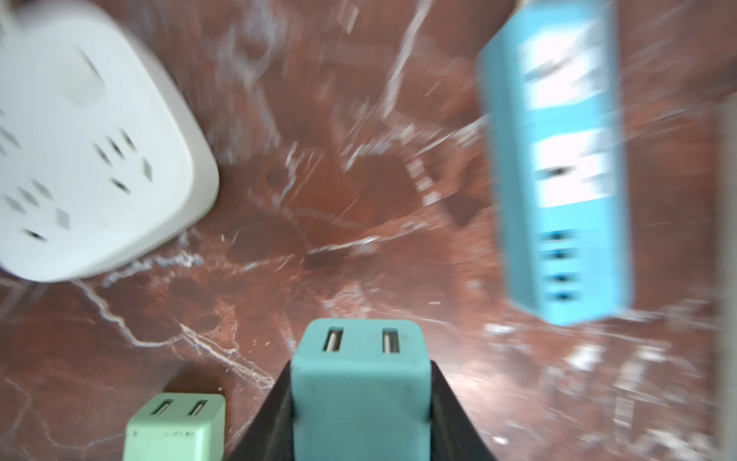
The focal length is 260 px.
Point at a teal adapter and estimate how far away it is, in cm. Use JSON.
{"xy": [362, 375], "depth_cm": 7.0}
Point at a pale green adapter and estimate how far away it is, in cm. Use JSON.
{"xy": [175, 429], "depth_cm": 13.0}
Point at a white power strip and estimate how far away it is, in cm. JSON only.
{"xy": [108, 168], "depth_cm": 11.6}
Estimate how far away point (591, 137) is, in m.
0.14
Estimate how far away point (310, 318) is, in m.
0.16
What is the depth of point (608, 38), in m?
0.17
